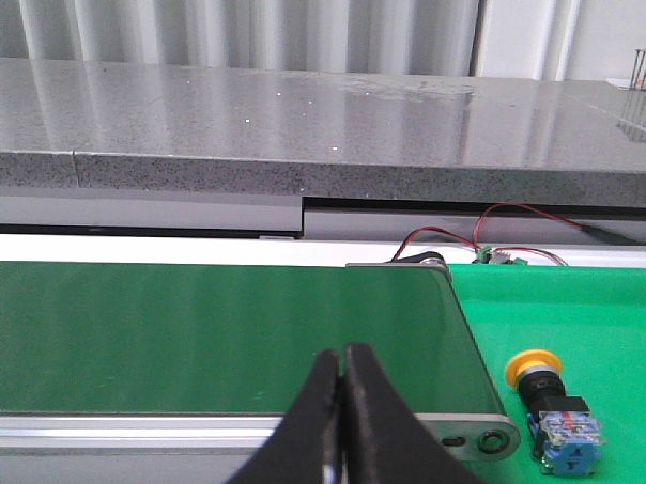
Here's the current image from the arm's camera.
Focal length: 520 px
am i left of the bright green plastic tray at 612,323 yes
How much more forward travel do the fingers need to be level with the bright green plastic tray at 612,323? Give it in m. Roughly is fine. 0.28
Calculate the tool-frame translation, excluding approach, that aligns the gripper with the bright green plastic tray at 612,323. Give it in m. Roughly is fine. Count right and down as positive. (0.22, 0.14)
